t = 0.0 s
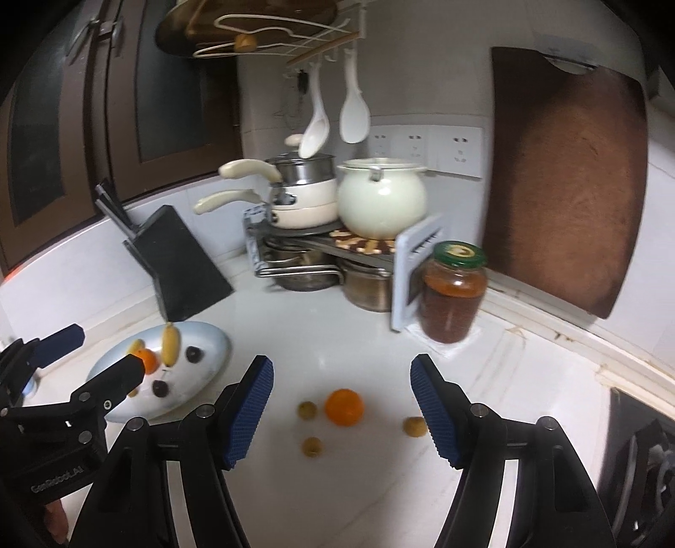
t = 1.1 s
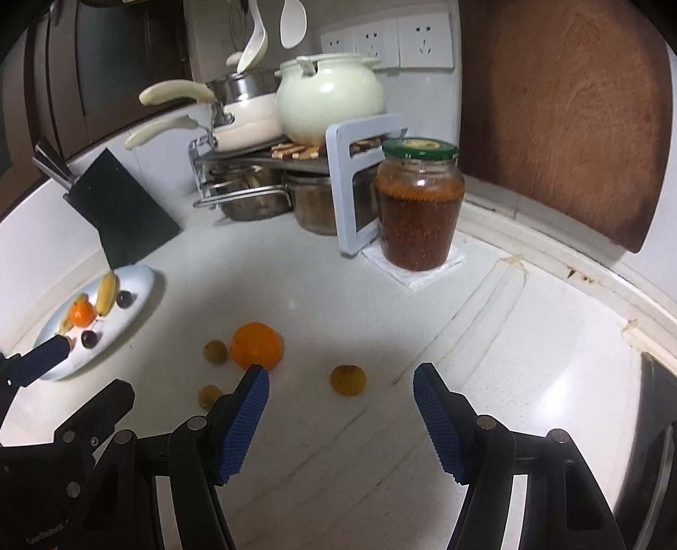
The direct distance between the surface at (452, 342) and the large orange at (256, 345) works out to 17.9 centimeters.
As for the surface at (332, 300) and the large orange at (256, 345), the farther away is the surface at (332, 300).
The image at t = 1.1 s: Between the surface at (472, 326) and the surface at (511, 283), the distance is 10.0 centimeters.
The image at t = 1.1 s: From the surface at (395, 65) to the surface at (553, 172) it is 26.9 centimeters.
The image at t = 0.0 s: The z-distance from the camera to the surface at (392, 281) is 44.0 centimeters.
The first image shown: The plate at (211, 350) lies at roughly 38.9 centimeters from the camera.
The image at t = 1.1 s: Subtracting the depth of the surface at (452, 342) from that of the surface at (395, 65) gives 8.0 centimeters.
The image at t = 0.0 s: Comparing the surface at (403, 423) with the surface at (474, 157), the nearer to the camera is the surface at (403, 423).
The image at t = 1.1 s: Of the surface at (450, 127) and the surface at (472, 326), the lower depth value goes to the surface at (472, 326).
